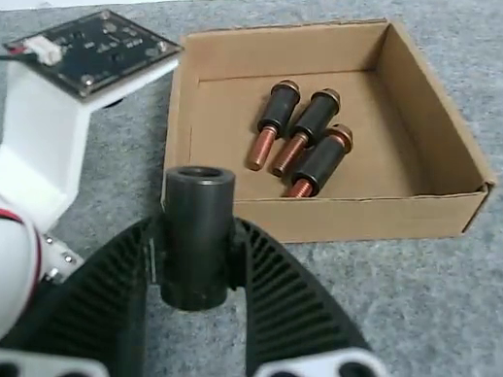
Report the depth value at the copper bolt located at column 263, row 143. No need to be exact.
Around 28 centimeters.
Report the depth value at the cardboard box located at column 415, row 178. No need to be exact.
Around 26 centimeters.
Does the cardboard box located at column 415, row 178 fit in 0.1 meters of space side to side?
No.
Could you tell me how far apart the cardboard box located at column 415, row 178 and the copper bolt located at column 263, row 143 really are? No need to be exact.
Around 9 centimeters.
